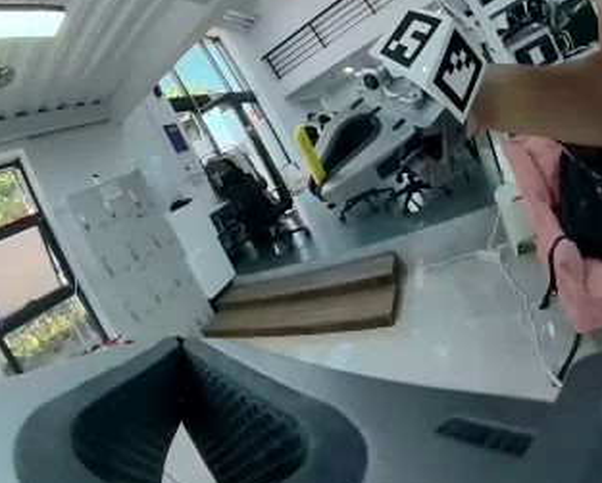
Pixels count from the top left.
Q1. What's the camera-distance offset of point (291, 151) beyond point (25, 245) in metres? Roughly is fine. Tell me briefly.
A1. Close to 6.4 metres.

Q2. Point (306, 6) further away than point (212, 183)?
A2. Yes.

Q3. In three-dimensional space, how far apart are point (200, 297) and point (233, 320) in metres? Roughly is fine. Tell me briefly.
A3. About 0.6 metres.

Q4. Range to point (122, 262) in metres? Roughly is fine. Tell me briefly.
A4. Estimated at 2.7 metres.

